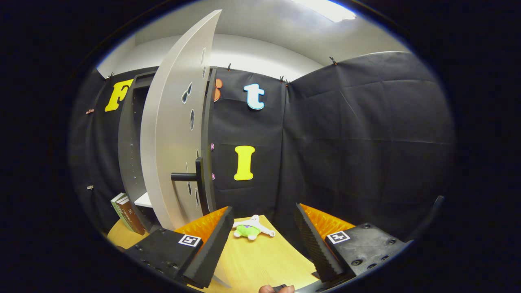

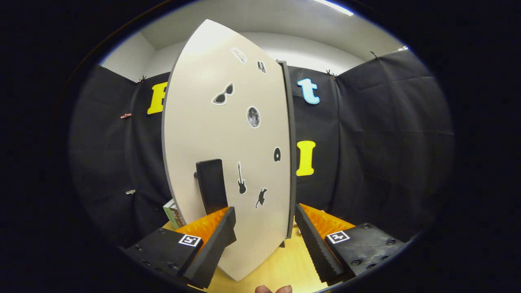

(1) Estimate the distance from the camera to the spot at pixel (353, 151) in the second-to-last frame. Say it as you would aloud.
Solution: sixty-five centimetres
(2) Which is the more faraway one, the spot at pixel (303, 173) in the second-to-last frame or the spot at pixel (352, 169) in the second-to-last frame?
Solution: the spot at pixel (303, 173) in the second-to-last frame
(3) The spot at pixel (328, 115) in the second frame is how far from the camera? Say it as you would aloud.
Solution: one hundred nine centimetres
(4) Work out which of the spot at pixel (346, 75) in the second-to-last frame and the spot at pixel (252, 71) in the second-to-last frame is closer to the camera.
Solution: the spot at pixel (346, 75) in the second-to-last frame
